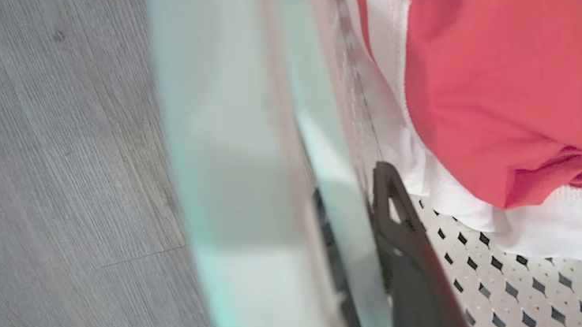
Input: Which is nearer to us in this shot, the spot at (2, 254) or the spot at (479, 136)?
Output: The spot at (479, 136)
Input: How far from the spot at (84, 306) is the spot at (2, 254)?
Output: 0.101 meters
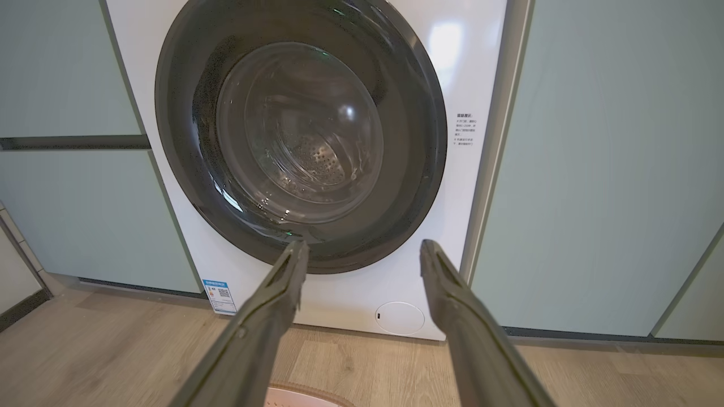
Input: Which is nearer to us in this shot, the spot at (481, 353) or the spot at (57, 192)?
Output: The spot at (481, 353)
Input: How far from the spot at (57, 192) is the spot at (444, 21)?
Output: 0.928 meters
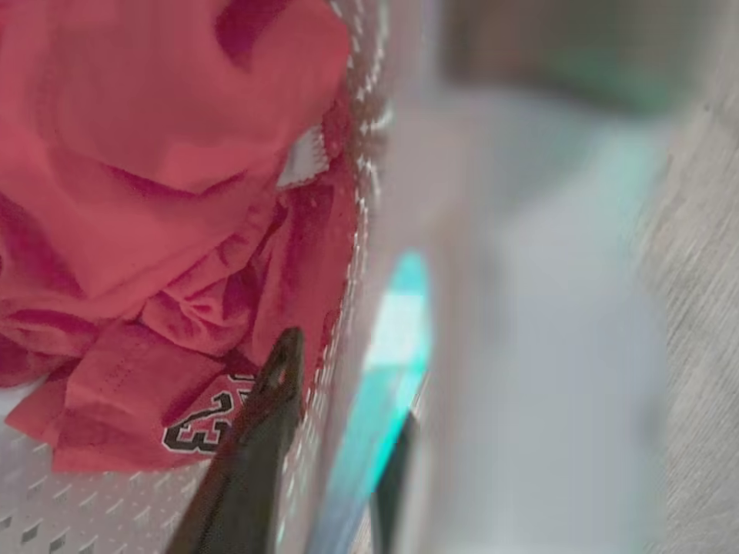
Input: Which is nearer to us in this shot, the spot at (640, 497) or the spot at (55, 385)?
Output: The spot at (55, 385)
Input: How far from the spot at (710, 76) is the spot at (640, 497)?
Output: 0.211 meters
